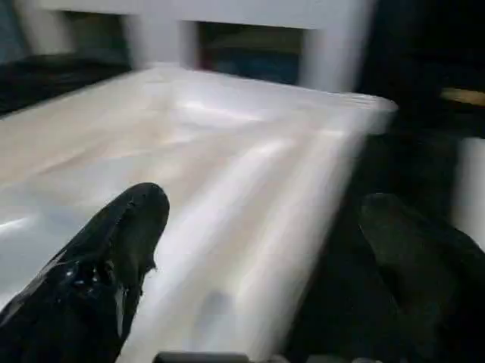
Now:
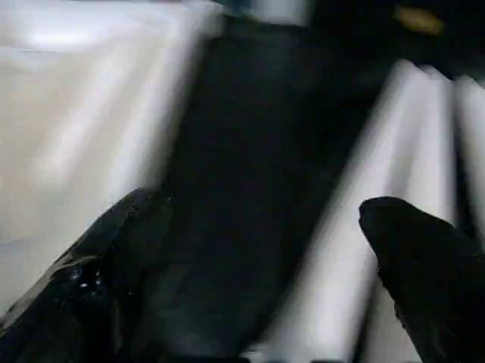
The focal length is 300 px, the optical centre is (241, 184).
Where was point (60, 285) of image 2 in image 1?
on the gripper
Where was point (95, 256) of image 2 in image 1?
on the gripper
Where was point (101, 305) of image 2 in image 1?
on the gripper
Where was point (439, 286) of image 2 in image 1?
on the gripper
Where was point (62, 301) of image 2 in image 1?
on the gripper
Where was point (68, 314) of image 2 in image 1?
on the gripper
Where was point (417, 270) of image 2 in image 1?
on the gripper
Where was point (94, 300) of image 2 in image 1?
on the gripper
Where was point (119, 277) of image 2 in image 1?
on the gripper
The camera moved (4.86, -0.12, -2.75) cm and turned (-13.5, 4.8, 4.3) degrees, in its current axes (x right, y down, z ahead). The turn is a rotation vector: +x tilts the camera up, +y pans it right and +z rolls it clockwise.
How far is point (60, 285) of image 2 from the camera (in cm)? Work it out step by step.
Match in image 1: it moves with the camera, so can't triangulate
Depth by eye ≈ 5.4 cm
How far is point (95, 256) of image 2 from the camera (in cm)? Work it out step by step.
Match in image 1: it moves with the camera, so can't triangulate
Depth by eye ≈ 6.0 cm
